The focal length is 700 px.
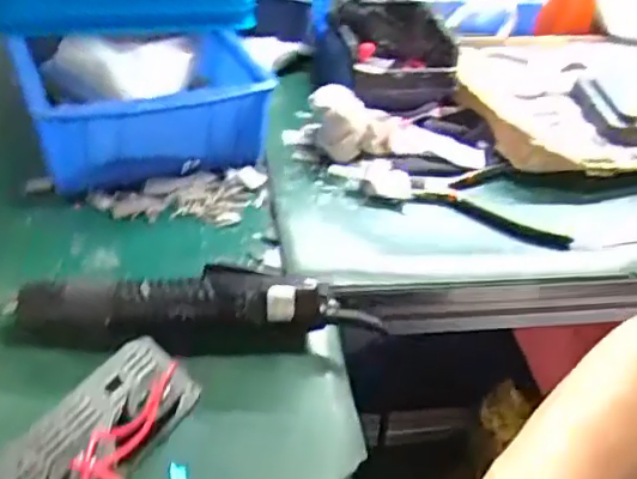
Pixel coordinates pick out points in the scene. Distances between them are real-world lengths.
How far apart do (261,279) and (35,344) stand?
0.494ft

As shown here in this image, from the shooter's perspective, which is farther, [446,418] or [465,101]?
[446,418]

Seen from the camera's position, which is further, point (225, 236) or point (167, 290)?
point (225, 236)

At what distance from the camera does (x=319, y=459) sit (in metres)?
0.420

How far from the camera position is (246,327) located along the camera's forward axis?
46.2 cm

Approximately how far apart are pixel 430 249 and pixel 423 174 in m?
0.091

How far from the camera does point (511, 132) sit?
67.1 cm

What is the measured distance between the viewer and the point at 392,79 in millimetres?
694

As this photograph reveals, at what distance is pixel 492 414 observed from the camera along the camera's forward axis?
43.46 inches

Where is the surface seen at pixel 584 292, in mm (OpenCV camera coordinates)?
(216, 43, 572)

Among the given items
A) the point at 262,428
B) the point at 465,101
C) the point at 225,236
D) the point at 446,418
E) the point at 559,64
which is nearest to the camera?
the point at 262,428

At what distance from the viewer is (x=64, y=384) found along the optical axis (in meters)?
0.445

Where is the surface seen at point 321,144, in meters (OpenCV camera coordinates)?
(0.003, -0.090, 0.664)

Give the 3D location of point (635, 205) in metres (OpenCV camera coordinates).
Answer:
(0.290, -0.031, 0.644)

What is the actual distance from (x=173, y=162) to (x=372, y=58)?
23.6cm

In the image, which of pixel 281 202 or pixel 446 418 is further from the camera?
pixel 446 418

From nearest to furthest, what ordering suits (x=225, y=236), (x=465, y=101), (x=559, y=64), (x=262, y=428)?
(x=262, y=428) < (x=225, y=236) < (x=465, y=101) < (x=559, y=64)

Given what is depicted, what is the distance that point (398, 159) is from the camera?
2.190ft

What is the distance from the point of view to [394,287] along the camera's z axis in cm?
54.3

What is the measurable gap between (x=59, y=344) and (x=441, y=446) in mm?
766

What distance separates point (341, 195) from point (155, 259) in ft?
0.584

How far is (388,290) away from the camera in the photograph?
543 mm

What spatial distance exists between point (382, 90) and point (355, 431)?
37.9 cm
